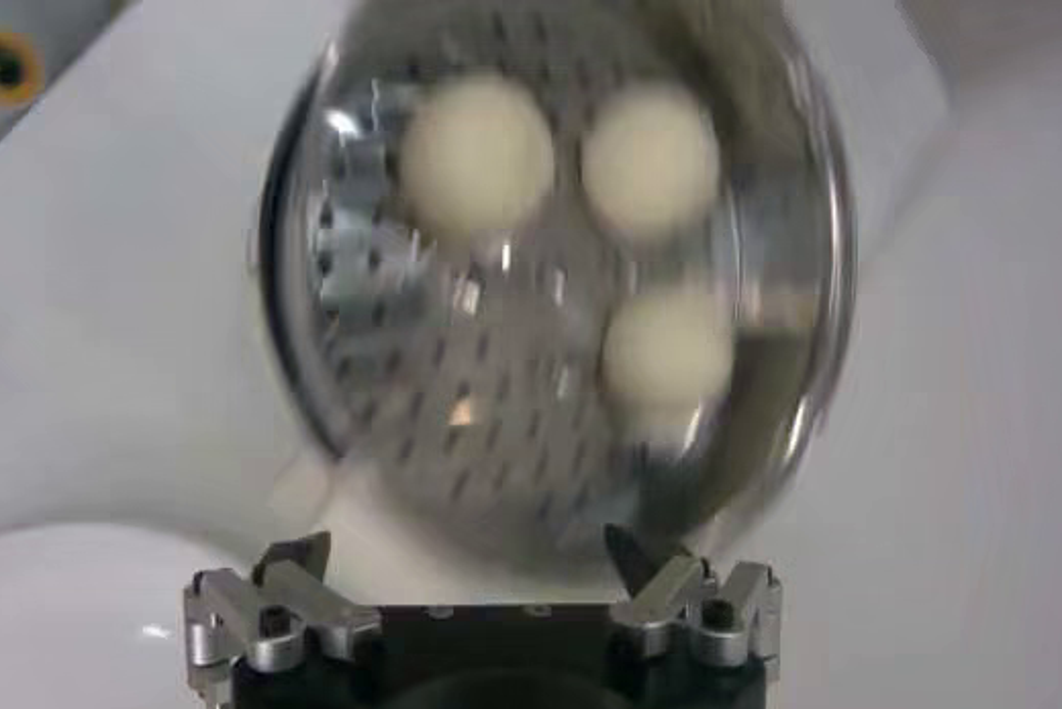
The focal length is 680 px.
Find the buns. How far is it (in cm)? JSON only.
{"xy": [478, 152], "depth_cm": 30.5}
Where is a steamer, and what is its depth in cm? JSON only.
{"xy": [399, 368], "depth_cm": 33.2}
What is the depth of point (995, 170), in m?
0.634
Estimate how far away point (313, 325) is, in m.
0.297
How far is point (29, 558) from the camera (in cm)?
38.5
